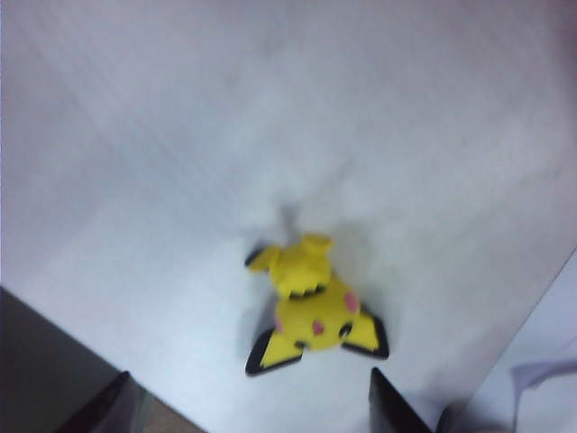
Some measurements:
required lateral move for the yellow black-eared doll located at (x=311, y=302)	right
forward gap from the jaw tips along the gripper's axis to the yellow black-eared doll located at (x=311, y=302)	0.052 metres
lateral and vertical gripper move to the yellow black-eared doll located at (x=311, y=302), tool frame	0.015 metres right, 0.027 metres down
